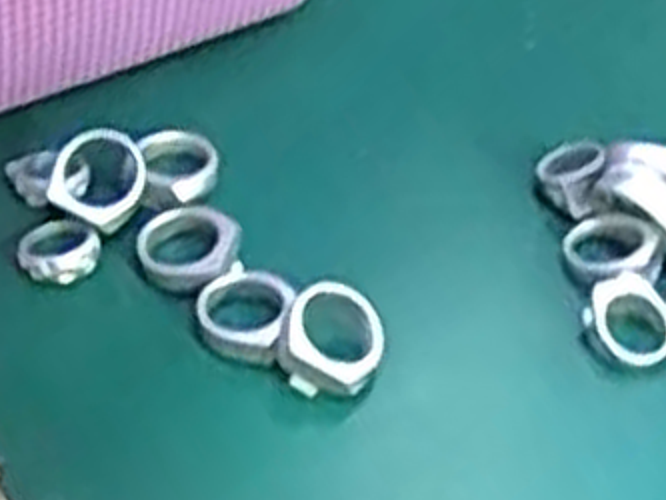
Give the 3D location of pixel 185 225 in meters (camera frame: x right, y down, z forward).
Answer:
(-0.042, -0.007, 0.427)

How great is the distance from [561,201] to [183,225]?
111 mm

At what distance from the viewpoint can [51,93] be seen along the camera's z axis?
46.6 centimetres

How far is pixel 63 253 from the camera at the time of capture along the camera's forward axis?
419mm

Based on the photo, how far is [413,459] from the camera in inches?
15.18

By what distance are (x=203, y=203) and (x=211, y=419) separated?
0.072 metres

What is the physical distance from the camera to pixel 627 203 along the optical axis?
43.5 cm

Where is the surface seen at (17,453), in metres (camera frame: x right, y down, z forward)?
(-0.078, 0.050, 0.378)

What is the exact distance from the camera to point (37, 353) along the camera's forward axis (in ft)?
1.318

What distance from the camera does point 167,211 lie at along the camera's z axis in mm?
431

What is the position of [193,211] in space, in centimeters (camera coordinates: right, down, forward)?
(-4.0, -1.1, 42.9)

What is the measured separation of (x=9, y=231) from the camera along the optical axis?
1.421 ft

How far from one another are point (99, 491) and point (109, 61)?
0.151 metres

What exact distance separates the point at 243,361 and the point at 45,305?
0.057m

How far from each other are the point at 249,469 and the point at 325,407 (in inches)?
1.04

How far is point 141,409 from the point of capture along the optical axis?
1.283ft

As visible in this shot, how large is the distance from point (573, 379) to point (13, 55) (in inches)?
7.17

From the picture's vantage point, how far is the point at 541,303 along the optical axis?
0.422 meters
